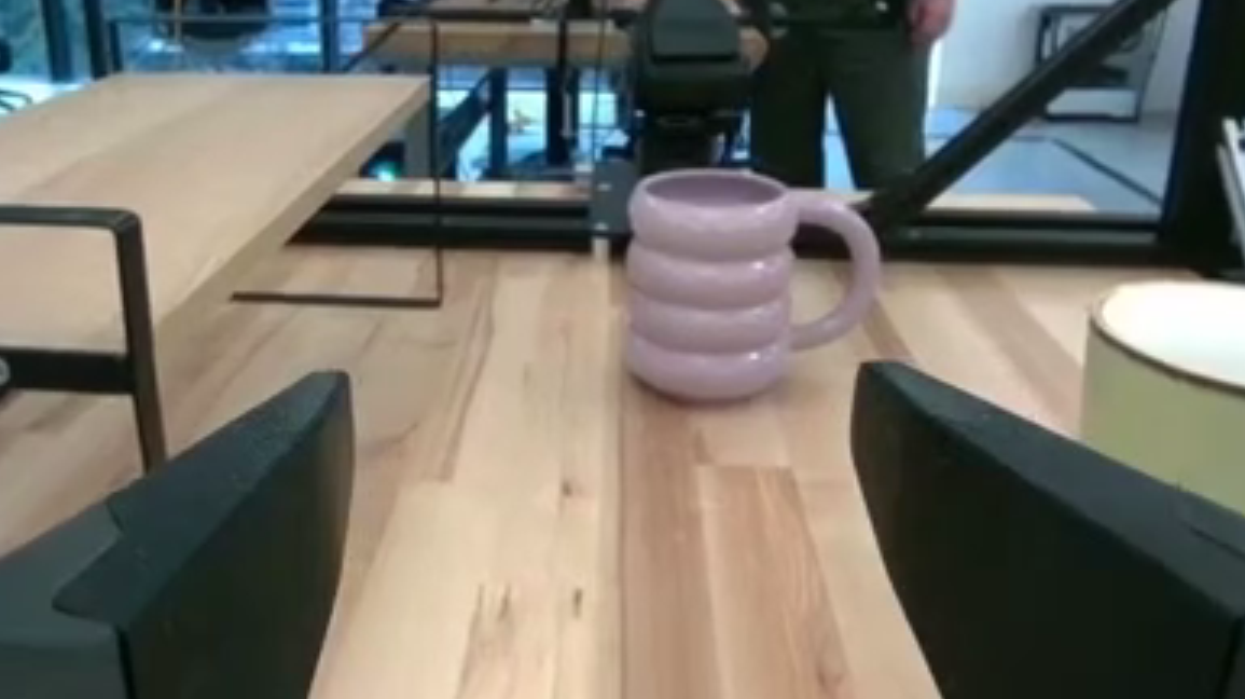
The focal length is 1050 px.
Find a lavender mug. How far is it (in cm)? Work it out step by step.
Position in the image: (719, 334)
Opposite edges: (751, 176), (751, 393)
Size in pixels = 393 − 176 = 217 px
Physical size ≈ 11.7 cm
Distance = focal length × physical size ÷ size in pixels = 1050 × 11.7 ÷ 217 = 56.6 cm
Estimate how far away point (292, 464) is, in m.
0.085
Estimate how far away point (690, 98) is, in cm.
71.7
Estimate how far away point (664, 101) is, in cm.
72.1
